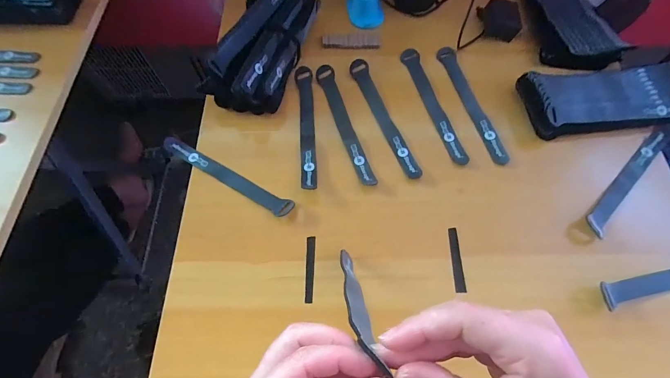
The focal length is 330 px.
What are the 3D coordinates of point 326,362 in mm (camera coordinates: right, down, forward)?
(-4, 91, 172)

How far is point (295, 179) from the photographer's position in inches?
16.83

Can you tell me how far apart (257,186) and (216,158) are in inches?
3.69

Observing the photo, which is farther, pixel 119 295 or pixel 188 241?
pixel 119 295

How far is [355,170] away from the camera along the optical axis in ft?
1.382

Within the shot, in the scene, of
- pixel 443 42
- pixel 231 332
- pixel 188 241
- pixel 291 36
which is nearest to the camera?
pixel 231 332

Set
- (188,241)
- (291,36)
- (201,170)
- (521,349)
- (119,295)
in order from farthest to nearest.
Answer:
1. (119,295)
2. (291,36)
3. (201,170)
4. (188,241)
5. (521,349)

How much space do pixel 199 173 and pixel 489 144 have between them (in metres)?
0.381

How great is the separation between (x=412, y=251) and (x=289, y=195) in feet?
0.534

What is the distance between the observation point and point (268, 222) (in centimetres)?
39.5

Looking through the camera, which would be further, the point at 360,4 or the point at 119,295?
the point at 119,295

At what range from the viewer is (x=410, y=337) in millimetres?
164

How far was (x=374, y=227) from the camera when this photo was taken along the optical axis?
393mm

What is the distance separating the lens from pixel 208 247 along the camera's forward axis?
37.7 centimetres

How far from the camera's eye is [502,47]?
0.517 meters

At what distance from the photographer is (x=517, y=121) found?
457 millimetres

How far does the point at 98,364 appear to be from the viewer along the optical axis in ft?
2.567

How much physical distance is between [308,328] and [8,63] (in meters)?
0.644

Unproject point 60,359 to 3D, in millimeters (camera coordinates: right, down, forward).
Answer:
(-647, 401, 775)

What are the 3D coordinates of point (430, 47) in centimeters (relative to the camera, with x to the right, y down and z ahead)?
(15.4, -22.7, 53.0)

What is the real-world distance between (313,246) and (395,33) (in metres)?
0.391

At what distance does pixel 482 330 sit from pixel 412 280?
214 millimetres

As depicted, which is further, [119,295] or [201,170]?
[119,295]
